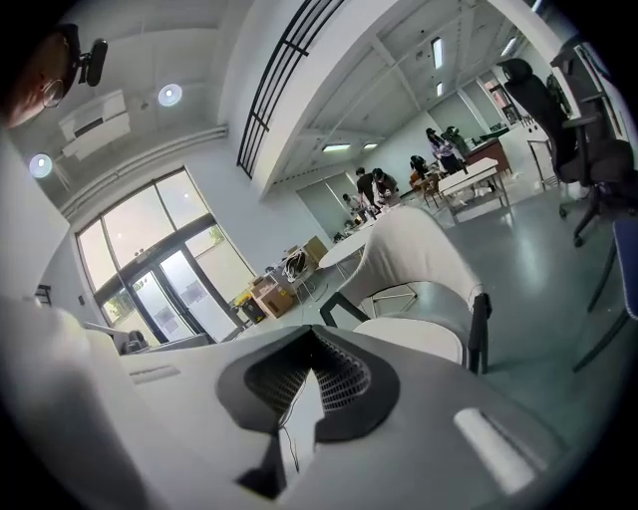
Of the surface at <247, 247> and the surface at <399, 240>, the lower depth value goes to the surface at <399, 240>.
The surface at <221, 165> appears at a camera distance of 3.37 m.
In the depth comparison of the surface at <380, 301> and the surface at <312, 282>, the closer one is the surface at <380, 301>.
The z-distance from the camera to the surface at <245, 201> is 3.54 m.
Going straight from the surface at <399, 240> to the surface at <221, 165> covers 4.61 m.
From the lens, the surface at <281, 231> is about 3.86 m away.
